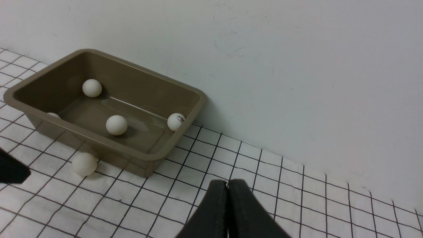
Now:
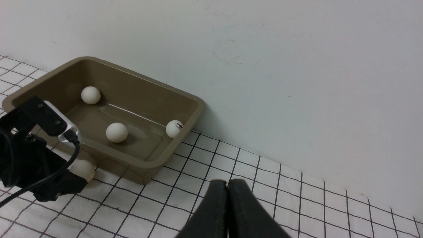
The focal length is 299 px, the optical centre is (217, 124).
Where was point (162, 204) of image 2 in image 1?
[164, 196]
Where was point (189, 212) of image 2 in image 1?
[191, 204]
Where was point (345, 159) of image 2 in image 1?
[347, 152]
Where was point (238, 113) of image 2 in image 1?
[240, 106]
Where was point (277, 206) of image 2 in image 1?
[278, 199]
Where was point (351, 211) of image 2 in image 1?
[353, 204]
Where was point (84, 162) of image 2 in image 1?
[86, 154]
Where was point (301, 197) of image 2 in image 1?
[303, 190]
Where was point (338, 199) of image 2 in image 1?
[340, 192]
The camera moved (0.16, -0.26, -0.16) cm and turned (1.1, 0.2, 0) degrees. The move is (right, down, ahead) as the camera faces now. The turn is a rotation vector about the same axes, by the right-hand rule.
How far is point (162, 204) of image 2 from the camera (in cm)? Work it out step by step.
Match in image 1: (164, 196)
Lens distortion: small
With the camera's turn undone = (164, 196) rotated by (-1.1, -0.2, 0) degrees = (163, 202)
Disparity in y = 202 - 204 = -2 px, too small to triangulate
Estimated depth ≈ 52.8 cm
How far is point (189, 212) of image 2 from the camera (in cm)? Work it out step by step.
Match in image 1: (191, 204)
Lens distortion: small
With the camera's turn undone = (191, 204) rotated by (-1.1, -0.2, 0) degrees = (190, 210)
Disparity in y = 210 - 212 = -2 px, too small to triangulate
Estimated depth ≈ 52.5 cm
